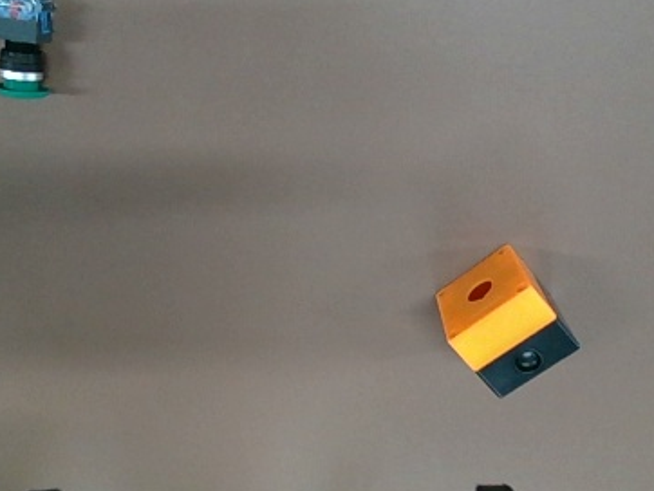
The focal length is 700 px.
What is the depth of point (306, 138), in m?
0.522
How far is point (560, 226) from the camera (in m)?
0.544
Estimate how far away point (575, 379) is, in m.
0.601
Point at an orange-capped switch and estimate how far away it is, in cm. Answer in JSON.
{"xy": [503, 324], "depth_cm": 49.5}
